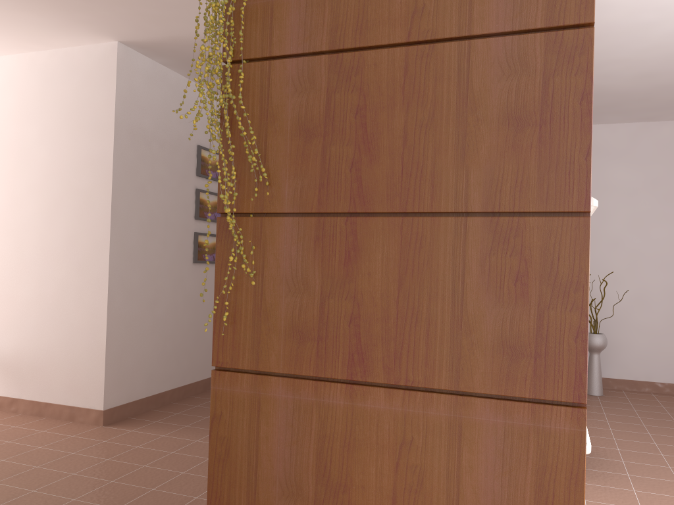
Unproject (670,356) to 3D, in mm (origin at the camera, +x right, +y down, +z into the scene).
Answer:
(3027, 947, 5299)

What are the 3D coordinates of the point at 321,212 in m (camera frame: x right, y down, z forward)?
(-0.04, -0.10, 1.43)

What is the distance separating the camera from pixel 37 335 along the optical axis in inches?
156

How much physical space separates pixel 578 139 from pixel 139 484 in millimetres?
2521

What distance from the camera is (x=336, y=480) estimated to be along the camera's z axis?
1391 mm

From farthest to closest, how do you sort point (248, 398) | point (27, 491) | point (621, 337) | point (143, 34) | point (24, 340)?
point (621, 337), point (24, 340), point (143, 34), point (27, 491), point (248, 398)

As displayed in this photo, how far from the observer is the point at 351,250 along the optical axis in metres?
1.40

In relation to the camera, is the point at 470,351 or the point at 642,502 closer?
the point at 470,351

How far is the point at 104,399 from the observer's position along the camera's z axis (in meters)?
3.76

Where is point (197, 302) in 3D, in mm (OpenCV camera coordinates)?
(-1133, 408, 4728)

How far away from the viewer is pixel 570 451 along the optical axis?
1.22m

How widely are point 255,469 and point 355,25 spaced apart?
1.12 m

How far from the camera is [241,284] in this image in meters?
1.50

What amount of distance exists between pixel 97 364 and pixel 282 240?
2822 millimetres

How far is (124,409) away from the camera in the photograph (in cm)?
393

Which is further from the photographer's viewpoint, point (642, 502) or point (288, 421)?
point (642, 502)

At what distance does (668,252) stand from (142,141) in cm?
463

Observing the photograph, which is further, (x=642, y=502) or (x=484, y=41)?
(x=642, y=502)

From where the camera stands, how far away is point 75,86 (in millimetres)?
3916

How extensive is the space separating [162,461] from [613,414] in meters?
3.33

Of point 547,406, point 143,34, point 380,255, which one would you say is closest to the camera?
point 547,406

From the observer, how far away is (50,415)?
12.8ft

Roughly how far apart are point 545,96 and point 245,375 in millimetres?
967
